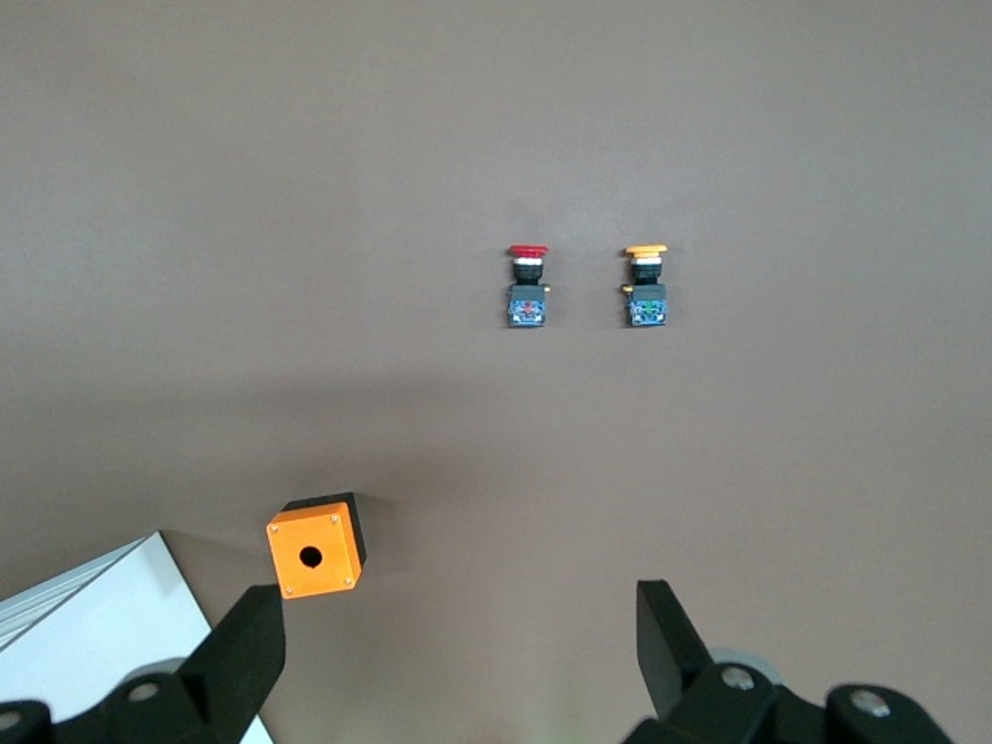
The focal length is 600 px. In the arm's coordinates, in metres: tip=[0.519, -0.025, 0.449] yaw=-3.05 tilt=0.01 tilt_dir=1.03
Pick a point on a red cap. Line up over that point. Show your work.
Red cap: pixel (524, 251)
Going straight down, the gripper lands at: (487, 377)
Offset right in the picture ≈ 0.038 m
Offset up in the picture ≈ 0.123 m
Picture right, in the arm's axes = (cos(yaw), sin(yaw)) = (cos(-3.05), sin(-3.05)) = (-0.996, -0.091)
Picture up, in the arm's axes = (-sin(yaw), cos(yaw)) = (0.091, -0.996)
Move = offset right × picture right + offset up × picture up = 0.038 × (-0.996, -0.091) + 0.123 × (0.091, -0.996) = (-0.027, -0.126) m
New position = tip + move = (0.519, -0.025) + (-0.027, -0.126) = (0.492, -0.151) m
Distance to move = √((-0.027)² + (-0.126)²) = 0.129 m
Lined up to begin with (within 0.02 m)? 0.129 ≥ 0.02, so no
